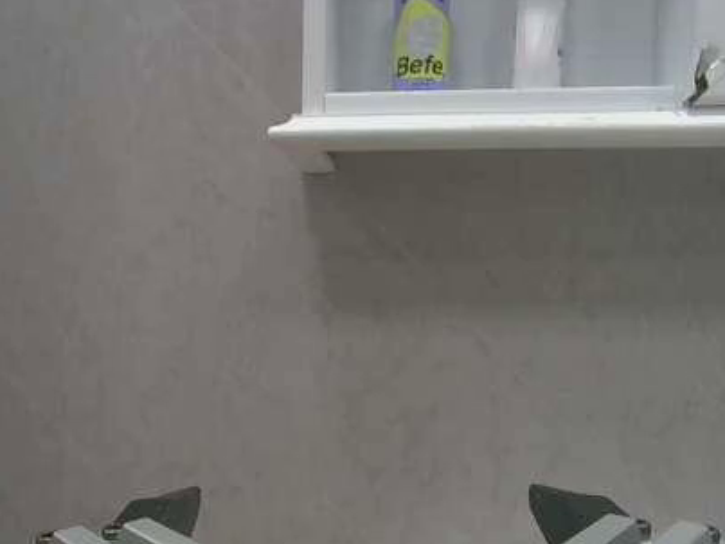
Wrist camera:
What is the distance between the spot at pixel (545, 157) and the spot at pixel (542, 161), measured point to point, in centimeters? 0.4
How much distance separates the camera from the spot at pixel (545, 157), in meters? 0.622
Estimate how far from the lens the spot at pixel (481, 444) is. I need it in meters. 0.620
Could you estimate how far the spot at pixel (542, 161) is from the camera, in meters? 0.623
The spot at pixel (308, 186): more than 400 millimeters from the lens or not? Yes.
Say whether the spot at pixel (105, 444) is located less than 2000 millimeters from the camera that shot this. Yes.
